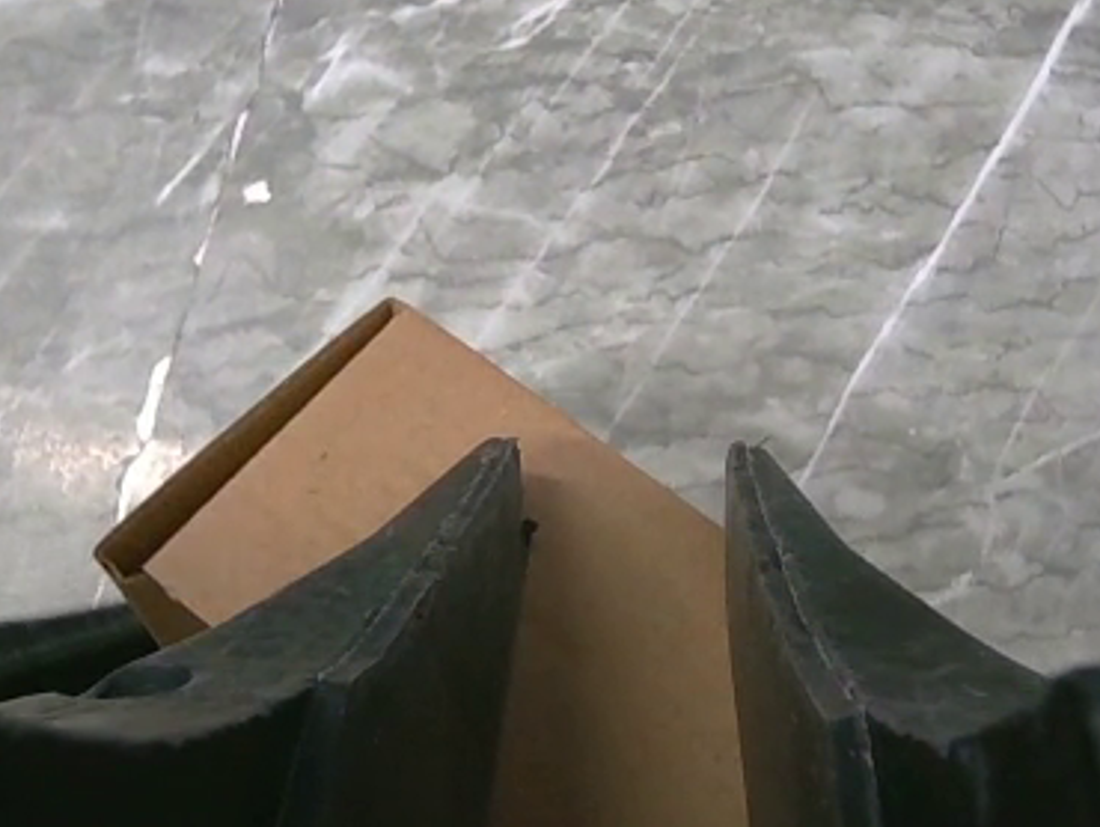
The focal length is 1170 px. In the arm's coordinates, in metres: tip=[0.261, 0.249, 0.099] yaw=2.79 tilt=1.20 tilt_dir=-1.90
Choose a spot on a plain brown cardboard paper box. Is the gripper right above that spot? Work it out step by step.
Plain brown cardboard paper box: pixel (622, 783)
Spot straight below the gripper: (623, 482)
Offset right in the picture ≈ 0.002 m
Offset up in the picture ≈ -0.037 m
Picture right, in the arm's axes = (cos(yaw), sin(yaw)) = (cos(2.79), sin(2.79)) = (-0.939, 0.344)
Picture up, in the arm's axes = (-sin(yaw), cos(yaw)) = (-0.344, -0.939)
Move = offset right × picture right + offset up × picture up = 0.002 × (-0.939, 0.344) + (-0.037) × (-0.344, -0.939) = (0.011, 0.035) m
Target = tip + move = (0.261, 0.249) + (0.011, 0.035) = (0.272, 0.284) m
Distance to move = √(0.011² + 0.035²) = 0.037 m
Lined up (within 0.02 m)? 0.037 ≥ 0.02, so no
